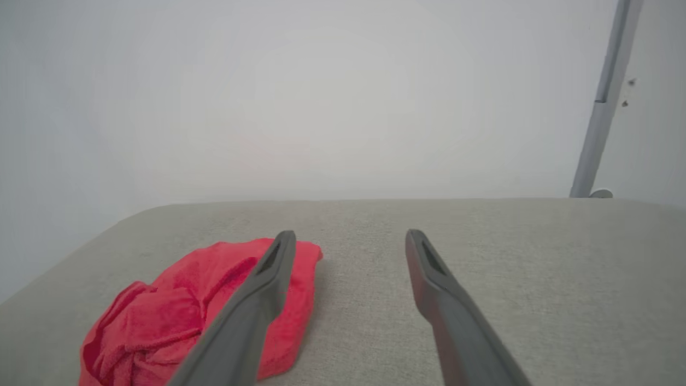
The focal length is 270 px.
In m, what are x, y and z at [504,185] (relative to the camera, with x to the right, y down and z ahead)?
(0.334, -0.016, 0.556)

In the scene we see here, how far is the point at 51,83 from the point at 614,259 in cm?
125.2

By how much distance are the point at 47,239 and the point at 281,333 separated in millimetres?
997

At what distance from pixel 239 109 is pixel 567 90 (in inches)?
25.41

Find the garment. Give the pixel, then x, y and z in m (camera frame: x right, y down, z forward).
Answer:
[181,311], at (-0.141, 0.104, 0.235)

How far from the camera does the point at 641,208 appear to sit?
1.180 feet

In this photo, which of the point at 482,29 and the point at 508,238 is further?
the point at 482,29

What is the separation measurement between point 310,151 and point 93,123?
2.135ft

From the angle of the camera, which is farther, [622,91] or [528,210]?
[622,91]

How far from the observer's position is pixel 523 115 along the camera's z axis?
490 mm

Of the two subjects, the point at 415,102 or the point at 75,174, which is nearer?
the point at 415,102

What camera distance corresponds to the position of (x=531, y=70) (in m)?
0.455

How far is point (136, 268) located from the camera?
1.340 ft

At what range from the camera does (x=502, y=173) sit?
0.546 meters

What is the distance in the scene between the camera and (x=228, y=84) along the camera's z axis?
0.594 m

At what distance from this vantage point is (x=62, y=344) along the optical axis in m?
0.314

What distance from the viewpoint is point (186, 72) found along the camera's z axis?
0.604m

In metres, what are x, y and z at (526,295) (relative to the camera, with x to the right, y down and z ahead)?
(0.178, 0.099, 0.259)
